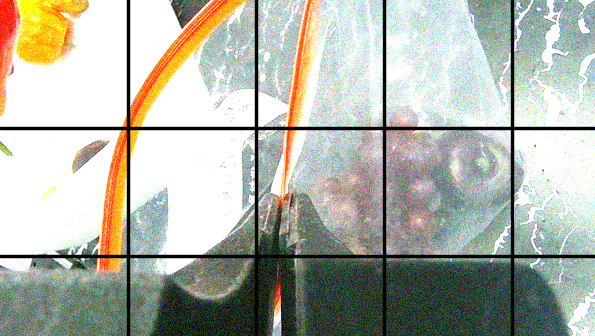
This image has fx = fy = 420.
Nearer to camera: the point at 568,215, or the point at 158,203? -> point at 568,215
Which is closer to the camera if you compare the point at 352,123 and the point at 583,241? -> point at 583,241
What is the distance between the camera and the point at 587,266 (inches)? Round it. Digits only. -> 11
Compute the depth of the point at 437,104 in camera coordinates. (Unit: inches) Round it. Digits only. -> 13
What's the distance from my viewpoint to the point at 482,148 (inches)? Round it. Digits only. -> 13
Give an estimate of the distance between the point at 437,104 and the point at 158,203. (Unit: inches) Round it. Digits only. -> 13
